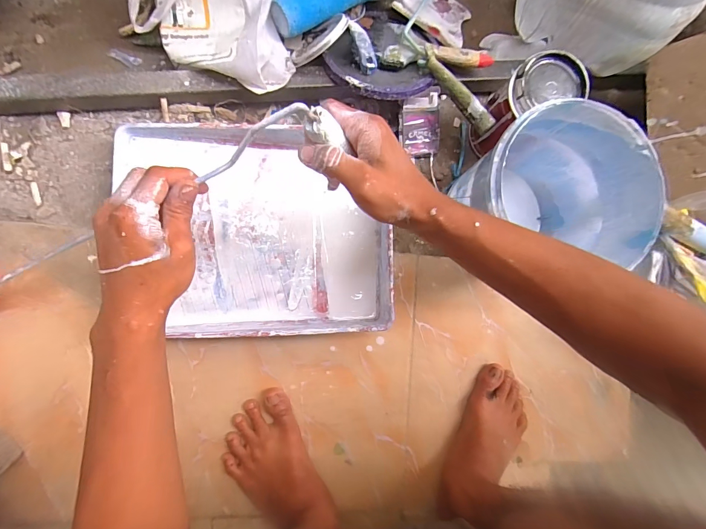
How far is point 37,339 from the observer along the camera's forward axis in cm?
48.4

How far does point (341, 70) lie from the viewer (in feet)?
1.67

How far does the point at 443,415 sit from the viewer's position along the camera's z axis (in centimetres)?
56.3

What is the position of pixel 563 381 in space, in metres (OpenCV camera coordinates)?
(0.351, 0.196, 0.590)

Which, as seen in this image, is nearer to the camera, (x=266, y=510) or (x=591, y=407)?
(x=266, y=510)

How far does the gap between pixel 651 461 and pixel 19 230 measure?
1.02 metres

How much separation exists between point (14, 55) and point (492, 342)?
81.8cm

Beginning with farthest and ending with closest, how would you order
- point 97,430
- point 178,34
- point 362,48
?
point 178,34 > point 362,48 > point 97,430

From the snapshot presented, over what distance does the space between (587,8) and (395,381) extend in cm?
58.2

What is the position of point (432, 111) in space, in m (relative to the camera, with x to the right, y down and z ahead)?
(0.126, -0.242, 0.558)

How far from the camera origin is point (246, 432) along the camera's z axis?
50.6cm

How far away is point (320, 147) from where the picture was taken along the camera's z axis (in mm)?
290

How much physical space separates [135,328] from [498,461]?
0.51 metres

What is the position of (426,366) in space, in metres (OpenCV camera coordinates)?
(0.116, 0.162, 0.560)

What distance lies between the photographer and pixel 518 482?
581 millimetres

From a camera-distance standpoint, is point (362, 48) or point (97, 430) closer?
point (97, 430)

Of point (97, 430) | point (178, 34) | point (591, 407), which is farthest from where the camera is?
point (591, 407)

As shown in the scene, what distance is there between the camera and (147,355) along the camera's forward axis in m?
0.29

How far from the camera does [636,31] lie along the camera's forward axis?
1.547 ft

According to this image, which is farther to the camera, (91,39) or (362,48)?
(91,39)

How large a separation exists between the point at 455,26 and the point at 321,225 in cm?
40.0

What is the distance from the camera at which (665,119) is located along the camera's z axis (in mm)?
559

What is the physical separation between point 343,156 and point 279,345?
13.49 inches
